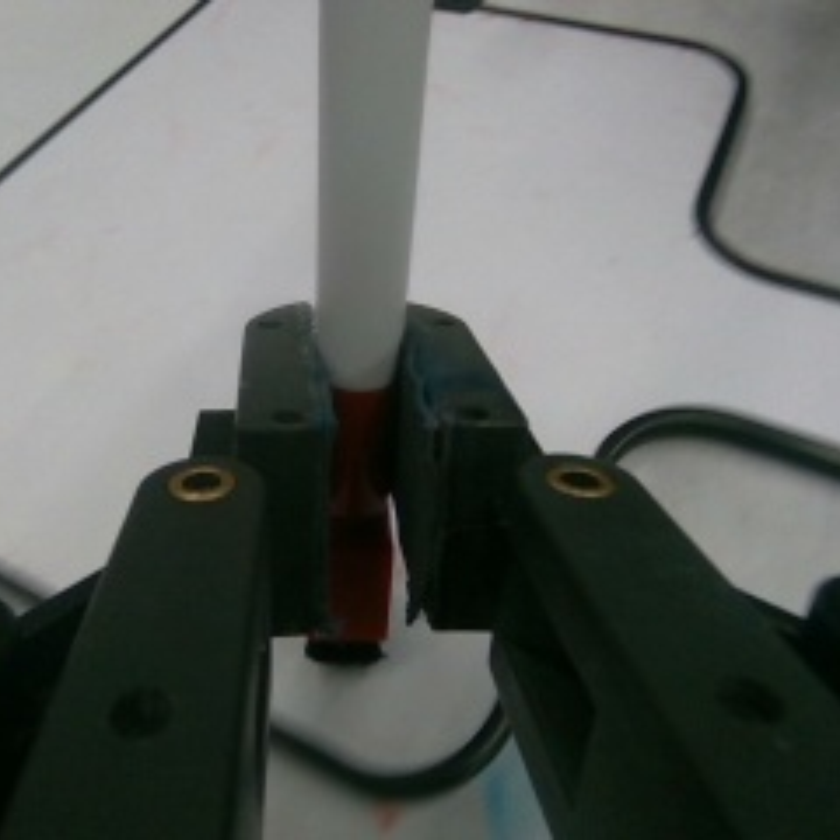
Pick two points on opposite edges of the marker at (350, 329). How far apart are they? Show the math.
Actual size ≈ 1.0 cm
Edges: (315, 329), (399, 331)
Size in the image = sqrt((399 - 315)^2 + (331 - 329)^2) = 84 px
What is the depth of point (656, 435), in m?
0.135
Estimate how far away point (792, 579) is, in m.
0.120
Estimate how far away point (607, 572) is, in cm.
6.1
